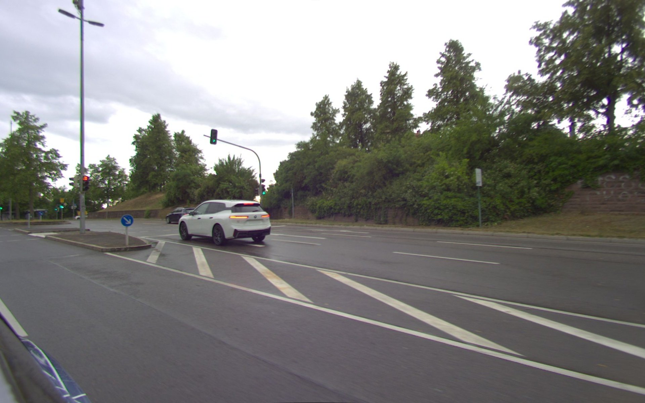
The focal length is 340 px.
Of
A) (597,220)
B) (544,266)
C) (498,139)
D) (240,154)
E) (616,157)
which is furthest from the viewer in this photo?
(240,154)

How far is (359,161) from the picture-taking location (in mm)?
25407

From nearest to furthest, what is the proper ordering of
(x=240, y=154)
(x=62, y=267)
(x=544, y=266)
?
(x=544, y=266) → (x=62, y=267) → (x=240, y=154)

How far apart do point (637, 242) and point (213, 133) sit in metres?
23.0

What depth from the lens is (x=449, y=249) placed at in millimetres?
10651

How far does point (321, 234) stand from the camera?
17131 mm

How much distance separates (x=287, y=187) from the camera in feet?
111

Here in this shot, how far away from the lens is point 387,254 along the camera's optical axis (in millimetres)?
9904

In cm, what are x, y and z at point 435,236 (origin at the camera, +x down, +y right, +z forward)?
(154, 518, 1465)

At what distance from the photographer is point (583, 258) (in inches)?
336

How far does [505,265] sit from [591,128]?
41.0 feet

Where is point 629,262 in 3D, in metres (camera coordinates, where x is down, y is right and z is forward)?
(1.43, 7.45, 8.02)

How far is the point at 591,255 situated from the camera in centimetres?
894

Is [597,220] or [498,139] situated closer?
[597,220]

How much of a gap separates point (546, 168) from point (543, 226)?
391 centimetres

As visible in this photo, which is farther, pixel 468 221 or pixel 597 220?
pixel 468 221

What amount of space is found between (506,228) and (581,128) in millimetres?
8944

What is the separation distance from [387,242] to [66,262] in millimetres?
10240

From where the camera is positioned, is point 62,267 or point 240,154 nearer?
point 62,267

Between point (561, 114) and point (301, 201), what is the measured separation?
61.3ft

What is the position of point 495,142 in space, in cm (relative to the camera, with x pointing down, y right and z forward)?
(-339, 1068, 2011)

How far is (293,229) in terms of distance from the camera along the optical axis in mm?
20894

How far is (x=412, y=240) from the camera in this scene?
1355cm
